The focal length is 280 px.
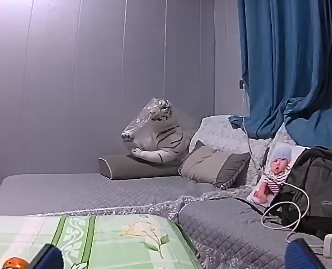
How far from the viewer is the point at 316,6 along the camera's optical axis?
148.3 cm

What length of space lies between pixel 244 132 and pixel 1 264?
177.6 centimetres

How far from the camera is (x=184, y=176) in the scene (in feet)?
6.792

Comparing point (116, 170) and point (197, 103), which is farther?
point (197, 103)

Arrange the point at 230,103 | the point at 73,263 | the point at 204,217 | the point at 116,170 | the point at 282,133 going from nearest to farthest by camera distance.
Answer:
the point at 73,263
the point at 204,217
the point at 282,133
the point at 116,170
the point at 230,103

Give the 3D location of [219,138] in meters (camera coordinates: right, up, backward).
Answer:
(0.408, -0.031, -2.101)

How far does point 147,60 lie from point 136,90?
286mm

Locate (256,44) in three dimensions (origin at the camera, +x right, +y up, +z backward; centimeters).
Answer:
(71.5, 74.1, -207.3)

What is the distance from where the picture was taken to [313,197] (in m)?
1.039

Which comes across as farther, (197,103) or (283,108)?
(197,103)

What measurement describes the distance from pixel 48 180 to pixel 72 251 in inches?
54.26

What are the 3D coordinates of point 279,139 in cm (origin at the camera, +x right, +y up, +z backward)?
(70.8, -1.9, -163.8)

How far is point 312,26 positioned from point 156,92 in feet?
4.640

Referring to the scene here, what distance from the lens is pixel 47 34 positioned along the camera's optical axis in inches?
76.55

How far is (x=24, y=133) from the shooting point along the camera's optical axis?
190.1 cm

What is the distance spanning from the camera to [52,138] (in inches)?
79.30

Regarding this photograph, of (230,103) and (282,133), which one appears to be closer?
(282,133)

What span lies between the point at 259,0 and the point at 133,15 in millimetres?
1091

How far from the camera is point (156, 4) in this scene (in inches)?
94.78

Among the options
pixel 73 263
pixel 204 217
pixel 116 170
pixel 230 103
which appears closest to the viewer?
pixel 73 263

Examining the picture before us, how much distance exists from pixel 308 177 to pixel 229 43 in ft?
5.847

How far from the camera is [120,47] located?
2257 mm

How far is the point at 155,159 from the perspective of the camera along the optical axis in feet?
6.920
